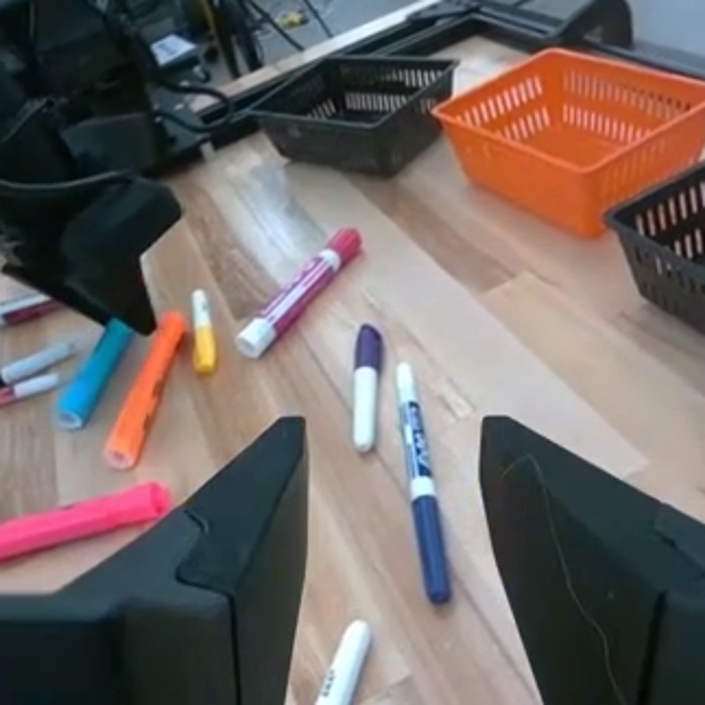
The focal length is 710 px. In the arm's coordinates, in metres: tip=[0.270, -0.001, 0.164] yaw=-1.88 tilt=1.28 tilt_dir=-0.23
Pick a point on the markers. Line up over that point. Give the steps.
Markers: pixel (417, 476)
Where the gripper would land: below the picture
Offset right in the picture ~ -0.012 m
Offset up in the picture ~ 0.134 m
Picture right, in the arm's axes = (cos(yaw), sin(yaw)) = (cos(-1.88), sin(-1.88)) = (-0.304, -0.953)
Picture up, in the arm's axes = (-sin(yaw), cos(yaw)) = (0.953, -0.304)
Move = offset right * picture right + offset up * picture up = -0.012 * (-0.304, -0.953) + 0.134 * (0.953, -0.304) = (0.131, -0.029) m
New position = tip + move = (0.270, -0.001) + (0.131, -0.029) = (0.401, -0.030) m
Distance to move = sqrt(0.131**2 + (-0.029)**2) = 0.134 m
Lined up before the move (within 0.02 m)? 0.134 >= 0.02, so no
